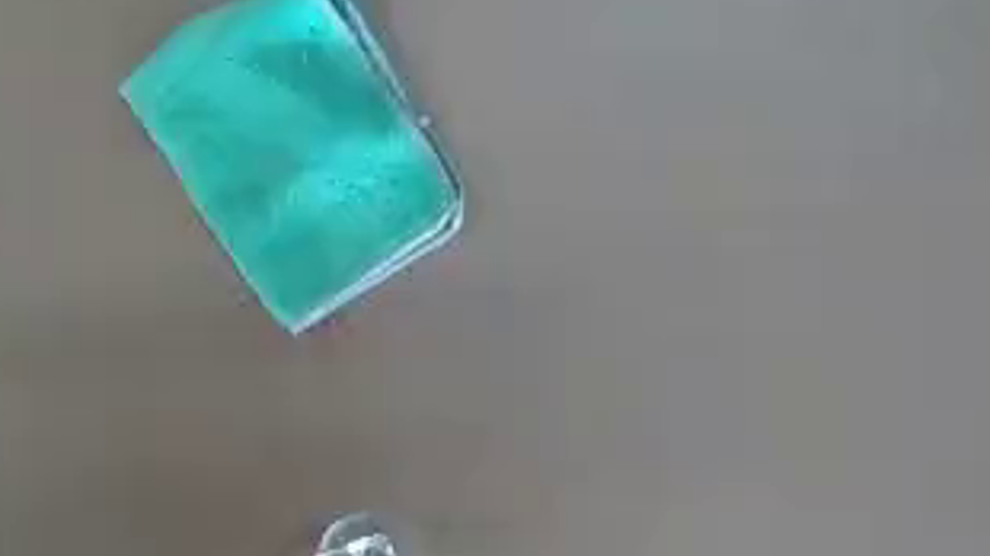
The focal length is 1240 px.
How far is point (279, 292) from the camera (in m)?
0.608
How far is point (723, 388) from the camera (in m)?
0.614
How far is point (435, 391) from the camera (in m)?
0.623
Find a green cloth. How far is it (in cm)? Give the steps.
Pixel: (273, 103)
Edge pixels: (215, 12), (383, 276)
Size in pixels = √((383 − 215)² + (276 − 12)²) = 313 px
Physical size ≈ 14.6 cm
Depth = focal length × physical size / size in pixels = 1240 × 14.6 / 313 = 57.8 cm
